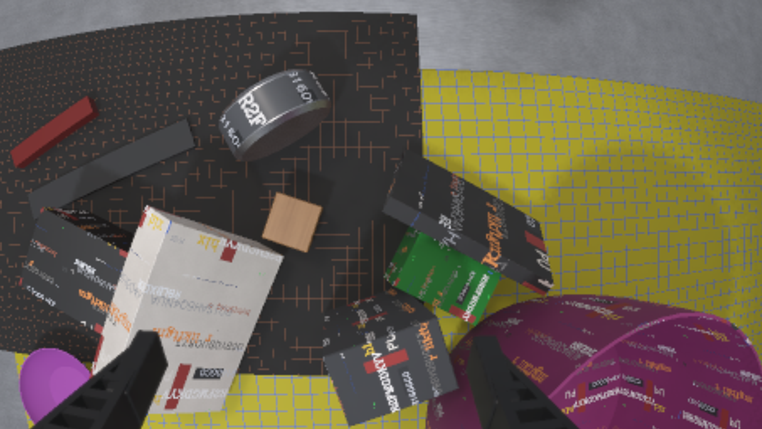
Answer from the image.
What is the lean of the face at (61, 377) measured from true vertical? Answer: 88°
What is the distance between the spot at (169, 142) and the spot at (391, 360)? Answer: 0.266m
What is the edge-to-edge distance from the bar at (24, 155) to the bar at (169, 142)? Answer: 0.030m
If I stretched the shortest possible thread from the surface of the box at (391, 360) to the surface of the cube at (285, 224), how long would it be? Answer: 0.054m
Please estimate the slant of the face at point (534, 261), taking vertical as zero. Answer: 36°
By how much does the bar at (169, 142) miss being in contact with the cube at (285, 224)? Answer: 0.087m
